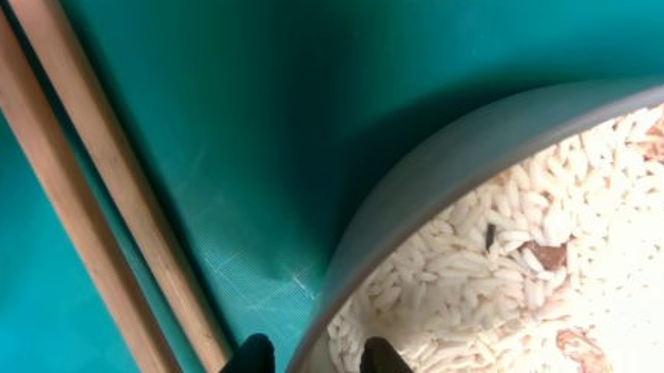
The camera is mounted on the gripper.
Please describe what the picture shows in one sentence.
The picture shows part of a grey bowl containing pale, rice-like grains with a few brown pieces, beside two wooden sticks on a teal surface, with two dark gripper tips at the lower edge.
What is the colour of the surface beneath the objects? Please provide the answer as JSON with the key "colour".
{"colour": "teal"}
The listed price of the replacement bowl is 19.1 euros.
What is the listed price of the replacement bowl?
The listed price of the replacement bowl is 19.1 euros.
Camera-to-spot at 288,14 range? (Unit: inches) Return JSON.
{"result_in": 3.7}
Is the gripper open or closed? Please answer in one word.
Open
